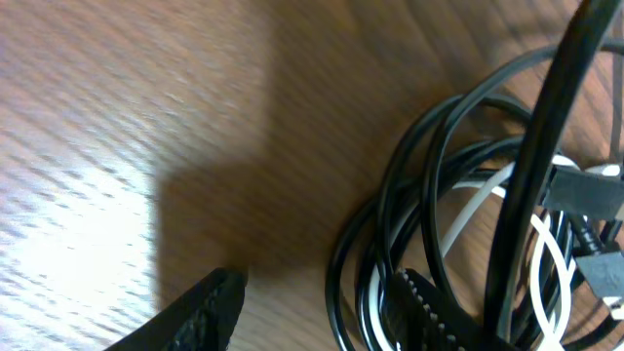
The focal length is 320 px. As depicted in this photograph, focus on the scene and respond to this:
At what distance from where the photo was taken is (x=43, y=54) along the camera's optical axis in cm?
7.6

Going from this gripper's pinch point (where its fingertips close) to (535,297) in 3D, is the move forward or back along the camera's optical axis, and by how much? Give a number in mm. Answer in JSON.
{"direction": "forward", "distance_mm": 27}

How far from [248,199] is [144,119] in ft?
0.117

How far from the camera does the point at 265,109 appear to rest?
0.093 metres

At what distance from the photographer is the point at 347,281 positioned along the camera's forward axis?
109mm

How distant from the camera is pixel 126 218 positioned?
88mm

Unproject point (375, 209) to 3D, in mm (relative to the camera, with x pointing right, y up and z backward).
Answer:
(20, -11, -104)

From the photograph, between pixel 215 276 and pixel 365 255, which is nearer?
pixel 215 276

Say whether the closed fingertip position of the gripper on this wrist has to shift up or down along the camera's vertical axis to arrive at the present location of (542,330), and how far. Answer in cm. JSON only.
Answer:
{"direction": "down", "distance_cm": 3.1}

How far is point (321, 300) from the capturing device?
0.109 meters

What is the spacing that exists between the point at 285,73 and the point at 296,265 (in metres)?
0.060

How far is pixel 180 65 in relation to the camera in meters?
0.085

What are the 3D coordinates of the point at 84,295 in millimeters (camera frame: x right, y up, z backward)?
(-65, -34, -88)

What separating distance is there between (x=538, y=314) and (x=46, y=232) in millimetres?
171

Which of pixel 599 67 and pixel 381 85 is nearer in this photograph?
pixel 381 85

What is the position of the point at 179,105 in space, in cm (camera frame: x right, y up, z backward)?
(-3.7, 1.9, -8.7)

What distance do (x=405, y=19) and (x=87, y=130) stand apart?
97mm

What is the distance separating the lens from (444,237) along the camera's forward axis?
0.373ft

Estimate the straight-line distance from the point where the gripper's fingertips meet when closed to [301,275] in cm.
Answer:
1.0

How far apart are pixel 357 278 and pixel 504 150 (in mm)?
69

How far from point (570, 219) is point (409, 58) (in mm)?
91

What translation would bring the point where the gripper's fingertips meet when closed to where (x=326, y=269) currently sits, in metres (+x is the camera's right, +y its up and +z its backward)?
(0.005, 0.002, -0.012)

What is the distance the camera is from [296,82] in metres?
0.094

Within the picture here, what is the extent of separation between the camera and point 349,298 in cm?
11.0
